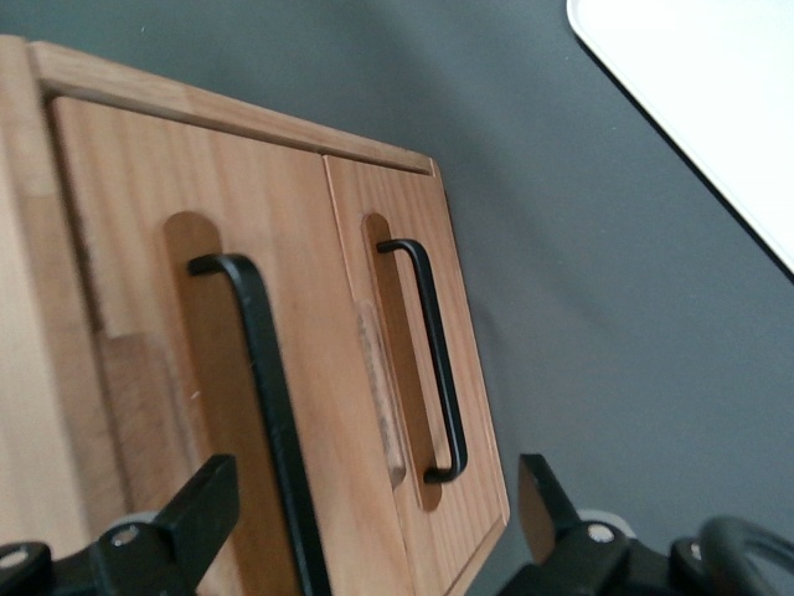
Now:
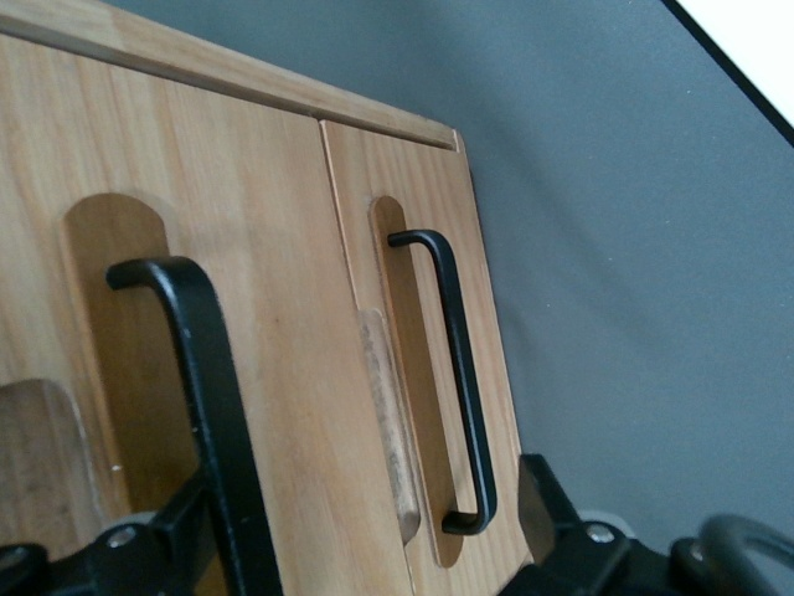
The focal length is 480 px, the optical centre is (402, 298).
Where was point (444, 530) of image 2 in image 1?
[425, 481]
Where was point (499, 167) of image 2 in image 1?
[468, 188]
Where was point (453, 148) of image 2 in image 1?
[429, 173]
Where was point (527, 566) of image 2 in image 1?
on the gripper
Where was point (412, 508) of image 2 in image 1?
[399, 463]
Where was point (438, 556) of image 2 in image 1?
[421, 502]
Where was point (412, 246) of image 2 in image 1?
[396, 252]
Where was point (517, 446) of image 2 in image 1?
[490, 423]
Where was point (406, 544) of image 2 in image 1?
[394, 488]
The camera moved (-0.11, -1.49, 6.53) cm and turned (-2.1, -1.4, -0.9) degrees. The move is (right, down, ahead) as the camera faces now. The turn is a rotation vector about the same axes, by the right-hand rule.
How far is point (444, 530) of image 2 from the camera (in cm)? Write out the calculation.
In image 1: (425, 481)
Lens distortion: small
Corrected for the turn = (425, 481) rotated by (2.1, 1.4, 0.9) degrees = (434, 462)
Disparity in y = 462 - 530 = -68 px
Pixels from centre = 462 - 298 = 164 px
Depth = (focal length * move down - pixels from centre * move ahead) / disparity = (480 * (-1.49) - 164 * 6.53) / (-68) = (-715.2 - 1070.92) / (-68) = -1786.12 / (-68) = 26.3 cm
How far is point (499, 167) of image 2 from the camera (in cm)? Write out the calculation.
In image 1: (468, 188)
Lens distortion: small
Corrected for the turn = (468, 188) rotated by (2.1, 1.4, 0.9) degrees = (483, 170)
Disparity in x = 483 - 499 = -16 px
Pixels from centre = 483 - 402 = 81 px
Depth = (focal length * move right - pixels from centre * move ahead) / disparity = (480 * (-0.11) - 81 * 6.53) / (-16) = (-52.8 - 528.93) / (-16) = -581.73 / (-16) = 36.4 cm
